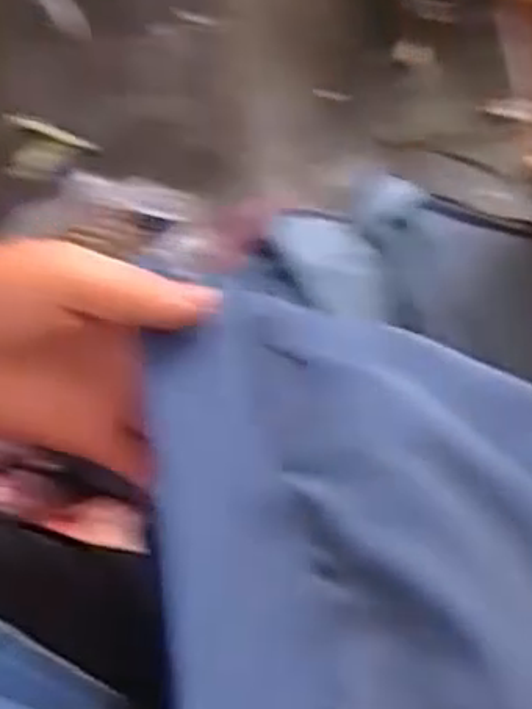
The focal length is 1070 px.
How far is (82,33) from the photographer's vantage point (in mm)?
1062

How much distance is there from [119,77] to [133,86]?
0.02 metres

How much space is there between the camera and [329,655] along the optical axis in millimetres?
340

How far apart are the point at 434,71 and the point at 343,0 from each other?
0.12m

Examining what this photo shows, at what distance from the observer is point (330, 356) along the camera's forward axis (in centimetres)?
36.9

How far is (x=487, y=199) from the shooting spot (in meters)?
1.05

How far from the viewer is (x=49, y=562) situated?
0.48m

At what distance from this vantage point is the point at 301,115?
1.07 meters

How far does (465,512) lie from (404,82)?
824 millimetres

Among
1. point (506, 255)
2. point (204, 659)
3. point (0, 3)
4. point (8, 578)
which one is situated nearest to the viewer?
point (204, 659)

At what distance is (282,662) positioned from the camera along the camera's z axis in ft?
1.12

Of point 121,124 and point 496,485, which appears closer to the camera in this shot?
point 496,485

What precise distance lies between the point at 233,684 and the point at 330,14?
35.45 inches

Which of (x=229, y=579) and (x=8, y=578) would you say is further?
(x=8, y=578)

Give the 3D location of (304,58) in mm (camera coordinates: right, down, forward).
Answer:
(40, -309, 1091)

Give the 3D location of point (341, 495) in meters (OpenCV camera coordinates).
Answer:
(0.025, 0.045, 0.349)

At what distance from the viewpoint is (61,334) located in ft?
1.34

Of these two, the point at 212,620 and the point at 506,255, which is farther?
the point at 506,255

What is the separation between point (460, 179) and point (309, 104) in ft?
0.57

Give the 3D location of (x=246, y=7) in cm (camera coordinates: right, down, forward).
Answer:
(-2.0, -36.0, 107.9)

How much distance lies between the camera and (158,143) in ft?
3.54

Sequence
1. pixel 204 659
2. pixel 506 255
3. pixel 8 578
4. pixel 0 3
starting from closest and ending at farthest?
pixel 204 659
pixel 8 578
pixel 506 255
pixel 0 3

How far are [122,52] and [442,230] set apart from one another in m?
0.41
